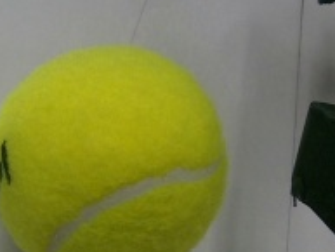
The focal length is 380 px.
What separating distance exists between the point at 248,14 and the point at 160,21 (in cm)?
6.3

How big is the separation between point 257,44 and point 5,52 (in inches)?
5.46

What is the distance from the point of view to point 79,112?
0.080 metres

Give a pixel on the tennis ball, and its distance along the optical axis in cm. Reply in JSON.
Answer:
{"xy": [110, 162], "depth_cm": 7.8}

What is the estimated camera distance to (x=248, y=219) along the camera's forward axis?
166 millimetres

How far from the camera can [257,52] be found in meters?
0.221

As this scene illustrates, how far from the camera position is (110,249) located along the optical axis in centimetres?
8.2

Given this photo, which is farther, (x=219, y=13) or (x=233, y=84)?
(x=219, y=13)

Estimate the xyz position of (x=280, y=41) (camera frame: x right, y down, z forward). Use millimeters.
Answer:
(64, -49, 235)

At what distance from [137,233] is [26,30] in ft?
0.372

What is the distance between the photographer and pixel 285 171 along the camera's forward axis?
0.619ft

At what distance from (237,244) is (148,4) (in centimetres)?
12.5

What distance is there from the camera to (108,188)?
7.8 centimetres

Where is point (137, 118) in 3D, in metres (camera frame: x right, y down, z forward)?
(-0.007, -0.001, 0.082)

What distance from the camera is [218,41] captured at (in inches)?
8.30

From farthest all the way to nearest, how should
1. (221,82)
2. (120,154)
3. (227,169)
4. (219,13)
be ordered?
(219,13), (221,82), (227,169), (120,154)

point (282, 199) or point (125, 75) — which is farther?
point (282, 199)

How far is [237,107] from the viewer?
194mm
